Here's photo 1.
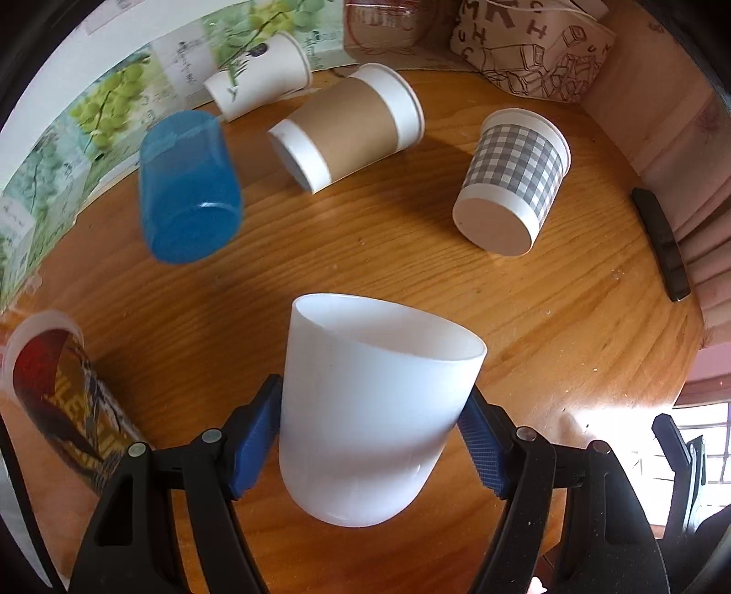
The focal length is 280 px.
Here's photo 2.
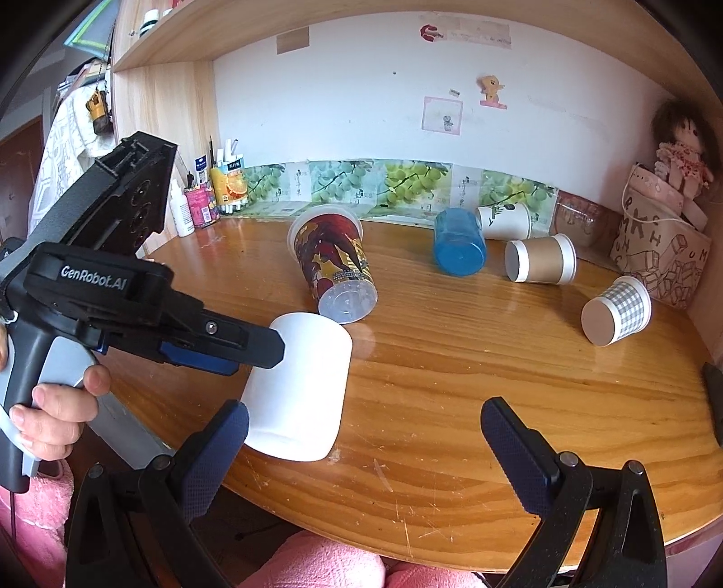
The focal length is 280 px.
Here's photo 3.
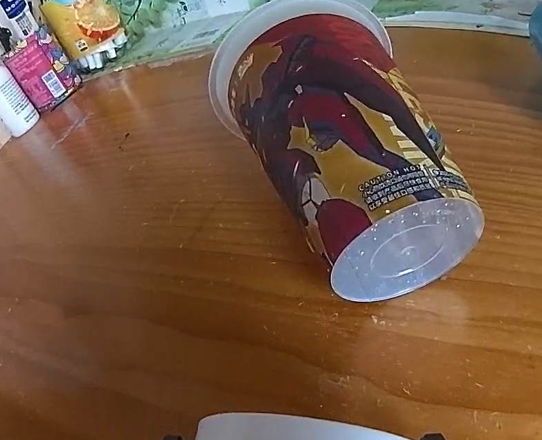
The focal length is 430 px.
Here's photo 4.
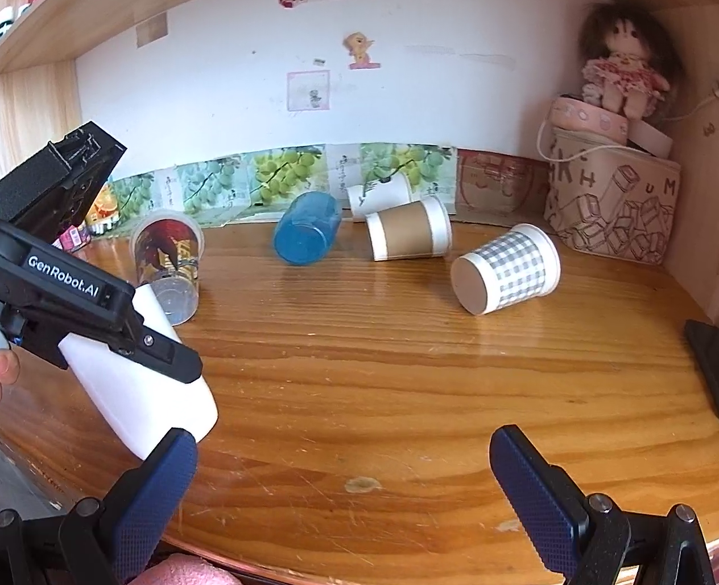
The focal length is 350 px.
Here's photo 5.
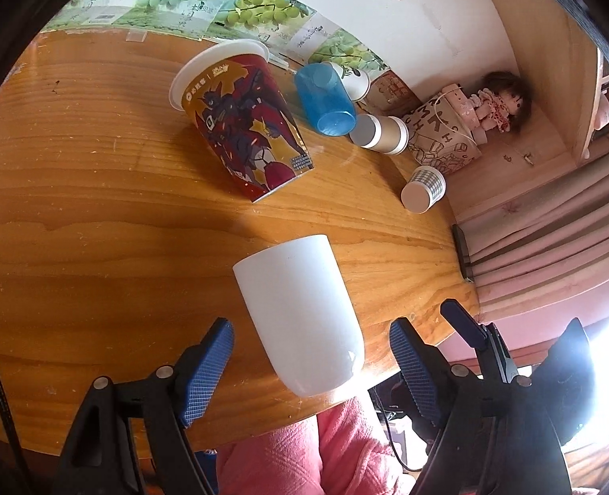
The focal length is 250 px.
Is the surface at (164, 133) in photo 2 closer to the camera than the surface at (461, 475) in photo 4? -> no
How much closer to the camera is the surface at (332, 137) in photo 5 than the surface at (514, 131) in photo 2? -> 4.9 cm
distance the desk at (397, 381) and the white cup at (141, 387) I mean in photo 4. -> about 16.3 cm
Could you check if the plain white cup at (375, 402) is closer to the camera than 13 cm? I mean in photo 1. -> yes
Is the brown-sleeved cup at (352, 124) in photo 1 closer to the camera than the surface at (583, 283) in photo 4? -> yes
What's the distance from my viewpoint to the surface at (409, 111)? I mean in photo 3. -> about 13.4 cm
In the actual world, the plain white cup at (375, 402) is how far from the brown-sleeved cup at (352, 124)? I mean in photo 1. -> about 14.5 cm
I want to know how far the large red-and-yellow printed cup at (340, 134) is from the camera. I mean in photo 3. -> about 13.0 cm
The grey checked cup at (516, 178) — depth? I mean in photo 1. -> about 12.6 cm
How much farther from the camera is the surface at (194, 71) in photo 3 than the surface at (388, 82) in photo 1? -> 25.1 cm
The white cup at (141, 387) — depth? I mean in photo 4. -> about 14.6 cm
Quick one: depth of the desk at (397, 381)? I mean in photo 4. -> about 23.6 cm
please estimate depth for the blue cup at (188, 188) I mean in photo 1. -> about 11.8 cm
